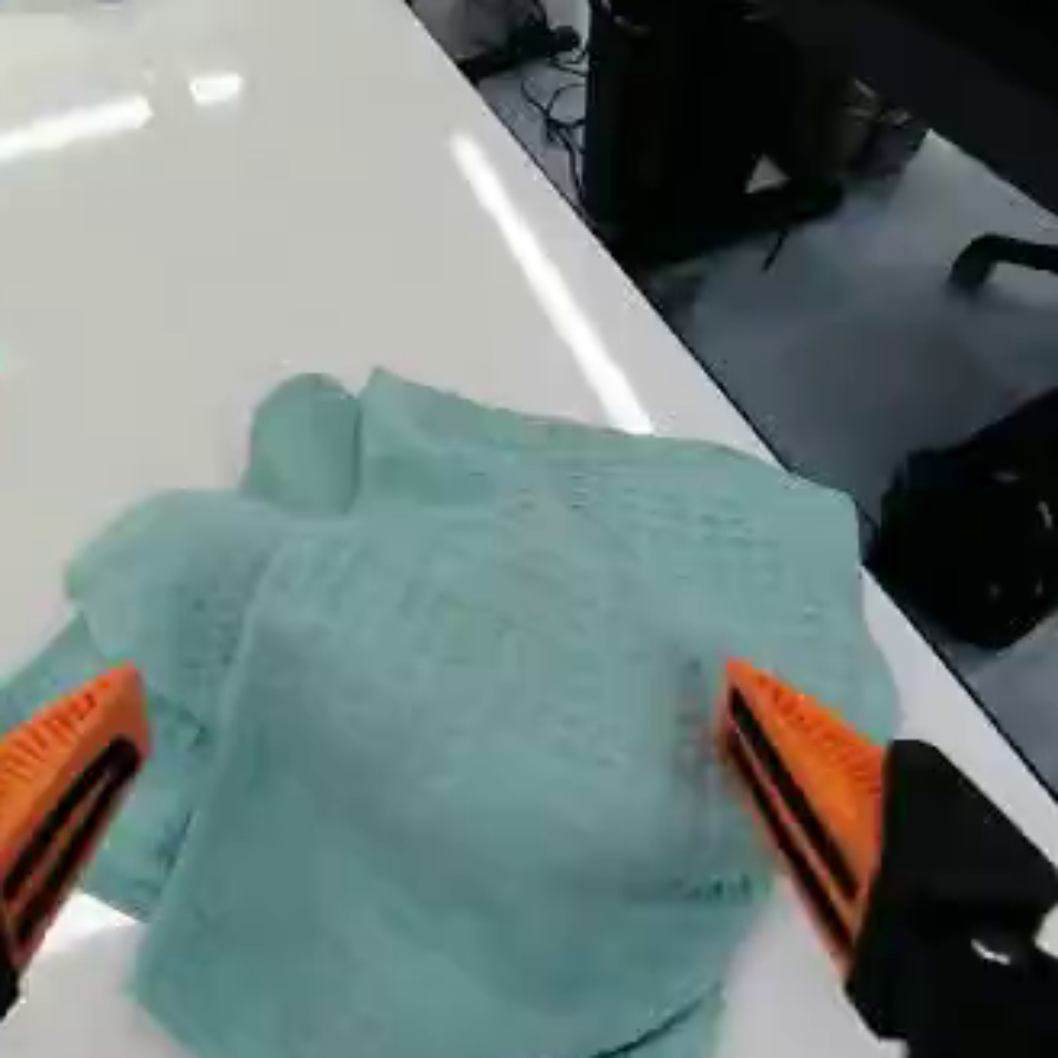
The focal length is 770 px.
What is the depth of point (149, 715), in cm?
20.7
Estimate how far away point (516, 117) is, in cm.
174.6
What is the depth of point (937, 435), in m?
1.188
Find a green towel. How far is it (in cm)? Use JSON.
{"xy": [432, 844], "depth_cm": 16.5}
